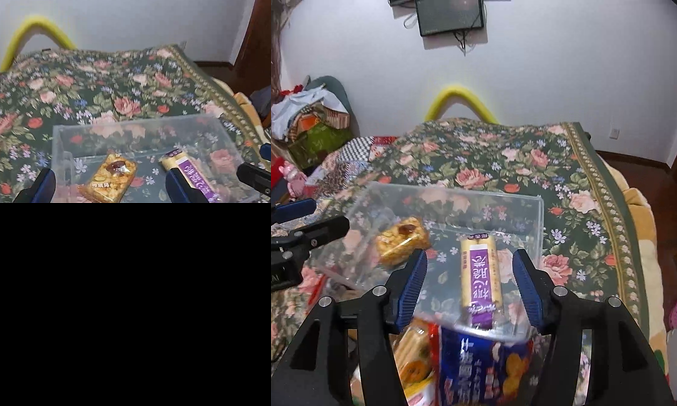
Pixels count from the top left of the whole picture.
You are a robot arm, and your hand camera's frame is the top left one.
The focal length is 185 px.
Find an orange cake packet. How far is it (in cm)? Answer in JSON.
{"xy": [110, 182], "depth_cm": 23.2}
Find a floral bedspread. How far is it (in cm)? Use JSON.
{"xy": [81, 91], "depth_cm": 38.3}
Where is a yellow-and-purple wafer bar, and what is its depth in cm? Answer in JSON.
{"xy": [194, 173], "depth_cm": 25.1}
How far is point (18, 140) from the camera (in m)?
0.291
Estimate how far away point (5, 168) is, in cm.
25.6
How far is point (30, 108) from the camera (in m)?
0.347
